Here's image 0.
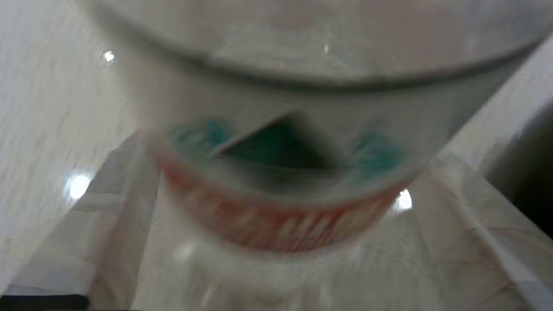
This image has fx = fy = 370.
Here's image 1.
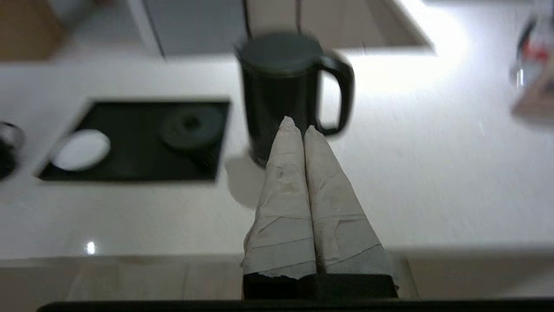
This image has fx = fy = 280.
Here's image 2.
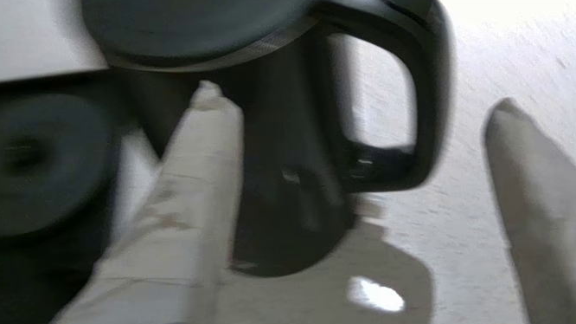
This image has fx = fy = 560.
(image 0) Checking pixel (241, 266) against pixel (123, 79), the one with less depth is pixel (241, 266).
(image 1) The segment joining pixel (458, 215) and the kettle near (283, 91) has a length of 363 millimeters.
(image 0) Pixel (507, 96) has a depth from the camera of 191 millimeters.
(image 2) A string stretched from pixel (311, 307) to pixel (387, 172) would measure 120 millimeters.
